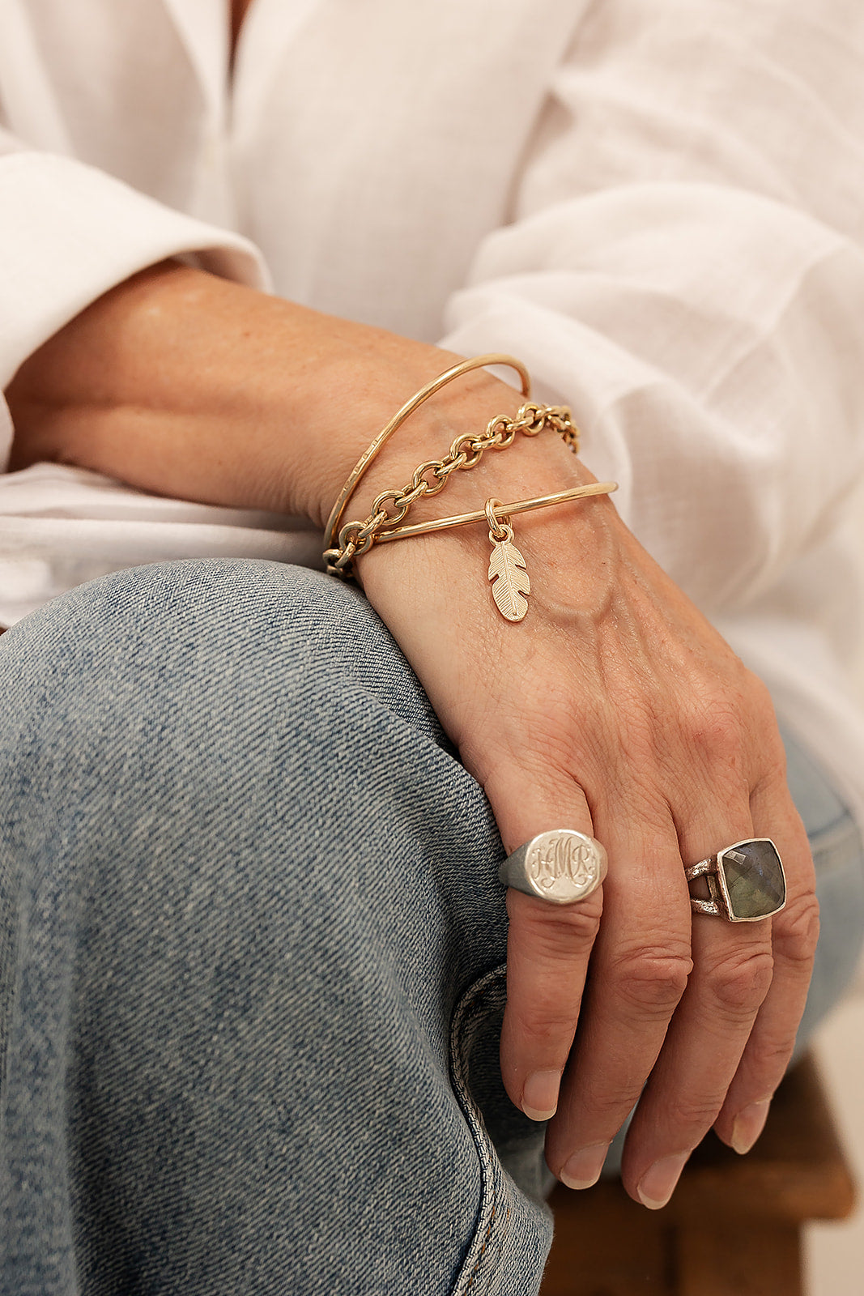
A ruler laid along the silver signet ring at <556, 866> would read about two centimetres.
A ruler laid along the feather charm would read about two centimetres.
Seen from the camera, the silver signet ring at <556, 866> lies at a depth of twenty-two centimetres.
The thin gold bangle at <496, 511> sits twenty-five centimetres from the camera.
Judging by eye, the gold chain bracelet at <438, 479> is twenty-six centimetres from the camera.
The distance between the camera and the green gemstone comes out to twenty-four centimetres.
